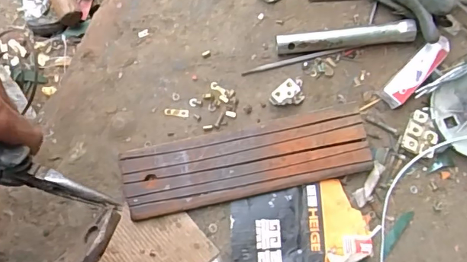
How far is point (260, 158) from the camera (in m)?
0.464
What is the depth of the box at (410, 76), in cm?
49.6
